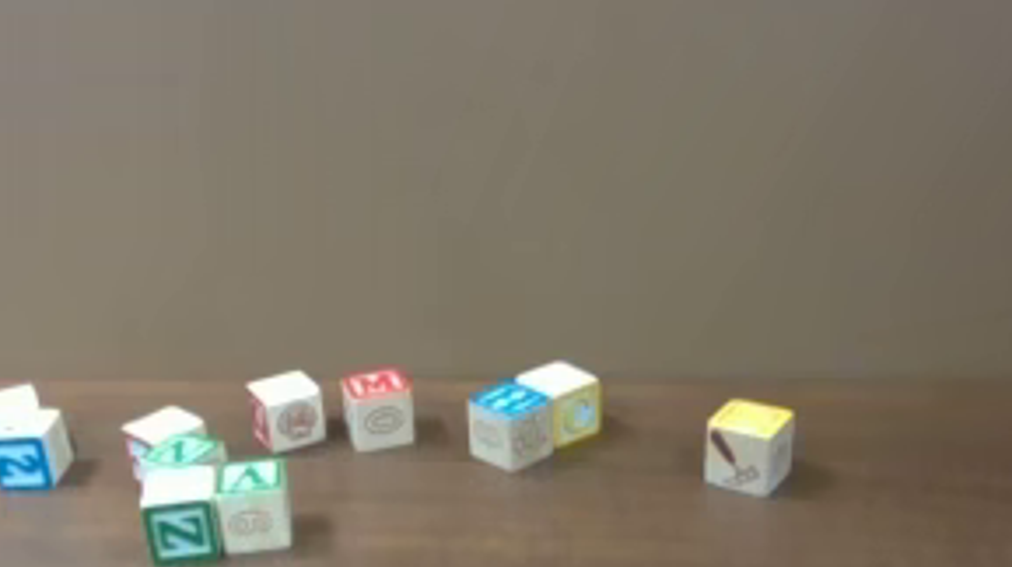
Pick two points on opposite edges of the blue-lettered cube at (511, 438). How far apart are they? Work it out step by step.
Real span ≈ 4.2 cm
Opposite edges: (511, 383), (511, 470)
Span in the image = 470 - 383 = 87 px
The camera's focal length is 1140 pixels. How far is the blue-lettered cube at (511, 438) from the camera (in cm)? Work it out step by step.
Depth = focal length · real span / span in the image = 1140 · 4.2 / 87 = 55.0 cm
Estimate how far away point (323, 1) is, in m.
0.576
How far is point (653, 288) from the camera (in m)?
0.611
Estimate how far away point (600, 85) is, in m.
0.570
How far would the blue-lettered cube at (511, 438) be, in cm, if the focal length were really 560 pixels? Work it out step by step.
Depth = focal length · real span / span in the image = 560 · 4.2 / 87 = 27.0 cm
